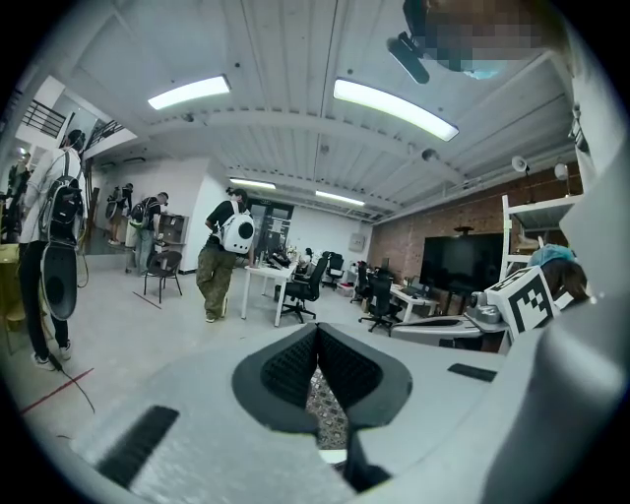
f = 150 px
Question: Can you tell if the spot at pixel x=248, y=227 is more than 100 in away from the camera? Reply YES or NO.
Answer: NO.

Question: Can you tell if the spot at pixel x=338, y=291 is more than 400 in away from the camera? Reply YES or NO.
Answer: NO.

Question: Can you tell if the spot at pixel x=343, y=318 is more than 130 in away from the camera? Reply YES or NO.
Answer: NO.

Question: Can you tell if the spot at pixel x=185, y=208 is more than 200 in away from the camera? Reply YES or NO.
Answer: NO.

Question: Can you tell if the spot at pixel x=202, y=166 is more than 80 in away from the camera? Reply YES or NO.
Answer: YES.

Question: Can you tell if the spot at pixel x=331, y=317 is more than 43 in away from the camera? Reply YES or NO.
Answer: YES.

